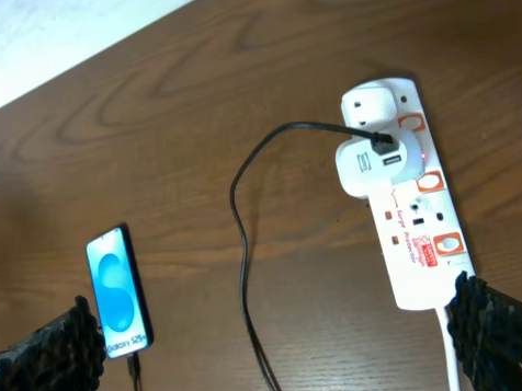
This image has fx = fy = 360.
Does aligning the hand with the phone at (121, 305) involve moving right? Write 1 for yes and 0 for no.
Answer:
0
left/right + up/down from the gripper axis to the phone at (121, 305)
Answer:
183 mm left, 245 mm down
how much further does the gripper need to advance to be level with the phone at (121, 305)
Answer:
approximately 279 mm
